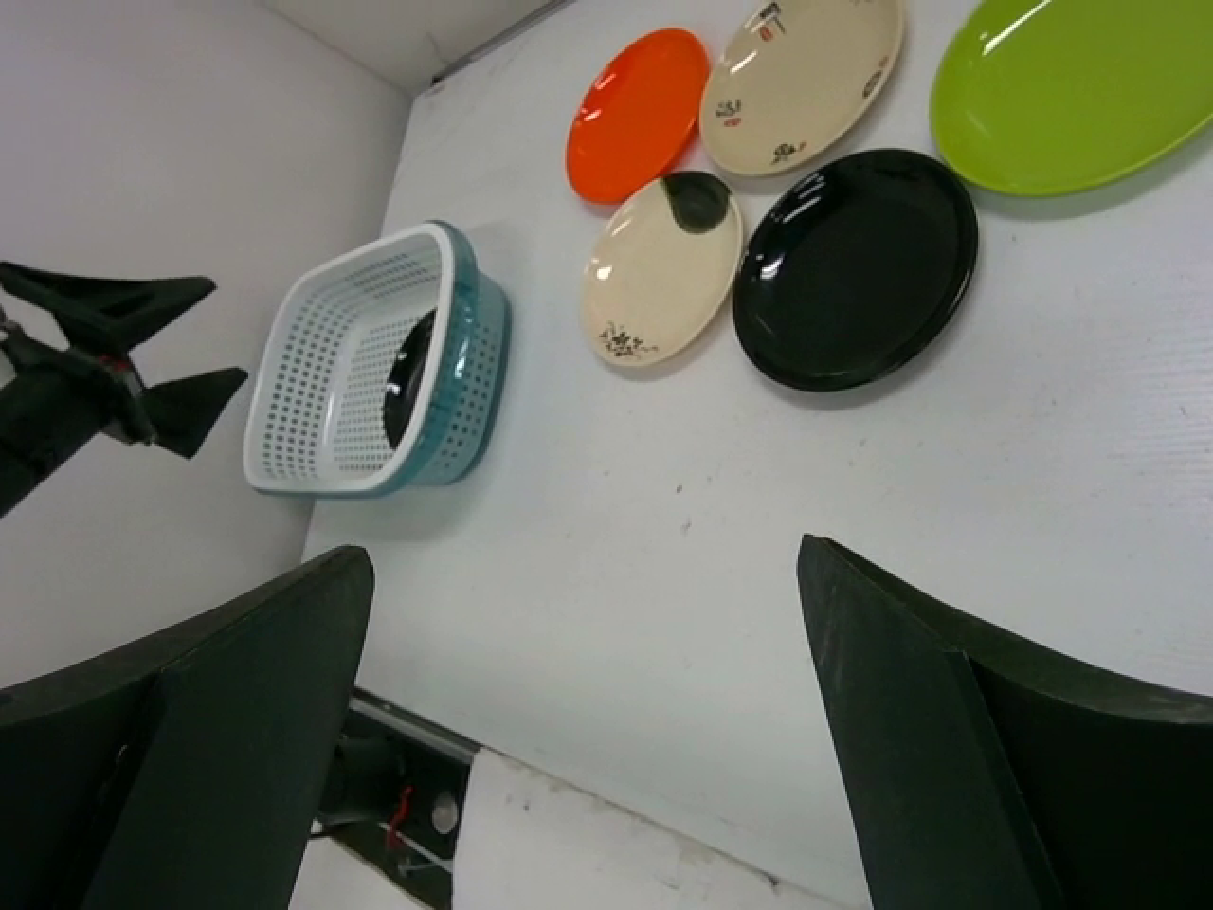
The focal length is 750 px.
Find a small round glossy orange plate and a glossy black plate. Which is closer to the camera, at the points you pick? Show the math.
Small round glossy orange plate: at (637, 118), depth ≈ 61.1 cm
Glossy black plate: at (857, 266), depth ≈ 43.8 cm
Compare the depths: 43.8 < 61.1
Closer to the camera: glossy black plate
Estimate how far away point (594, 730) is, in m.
0.497
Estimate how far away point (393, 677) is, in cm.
66.6
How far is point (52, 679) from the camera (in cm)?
8.4
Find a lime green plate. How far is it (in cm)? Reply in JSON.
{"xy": [1058, 95], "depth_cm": 38.2}
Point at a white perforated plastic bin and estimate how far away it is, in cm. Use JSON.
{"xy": [313, 436], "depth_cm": 85.0}
